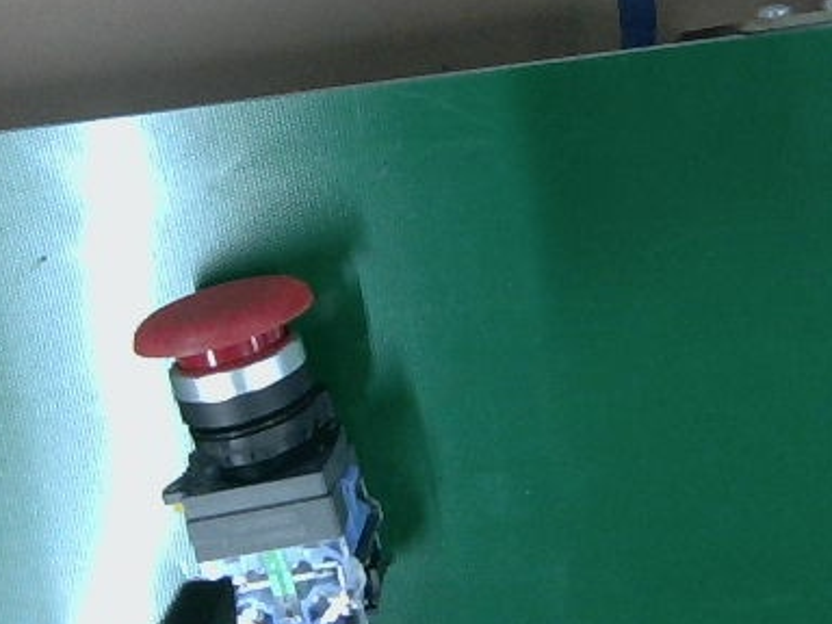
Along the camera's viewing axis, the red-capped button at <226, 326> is 0.21 m out.
